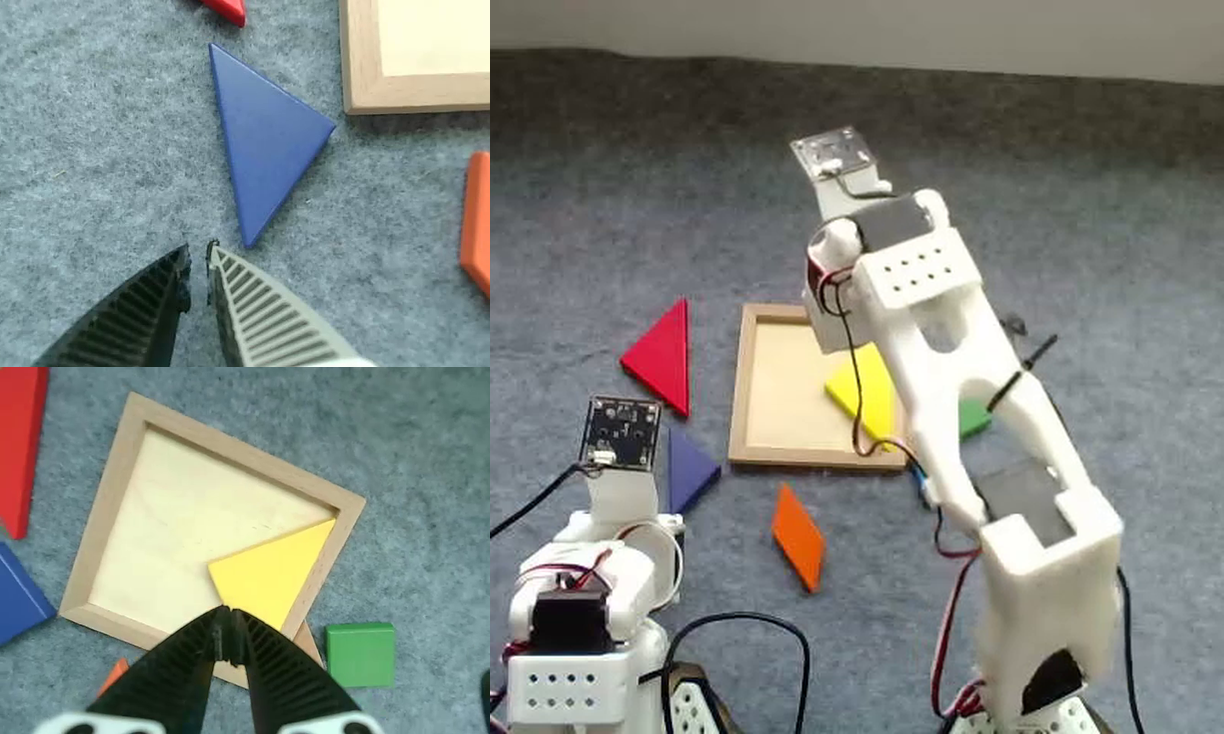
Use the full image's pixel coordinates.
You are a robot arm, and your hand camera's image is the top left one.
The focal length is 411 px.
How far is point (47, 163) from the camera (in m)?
0.14
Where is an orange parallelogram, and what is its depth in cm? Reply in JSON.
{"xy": [485, 224], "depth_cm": 12.1}
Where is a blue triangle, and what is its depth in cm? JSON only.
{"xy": [263, 151], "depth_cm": 12.6}
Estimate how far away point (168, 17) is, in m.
0.14
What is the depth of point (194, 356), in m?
0.13
